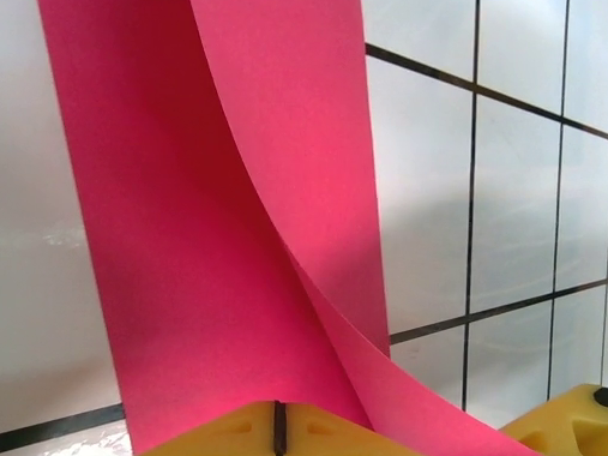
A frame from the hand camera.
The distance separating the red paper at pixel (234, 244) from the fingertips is 49 mm.
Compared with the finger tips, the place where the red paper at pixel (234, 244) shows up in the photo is higher.
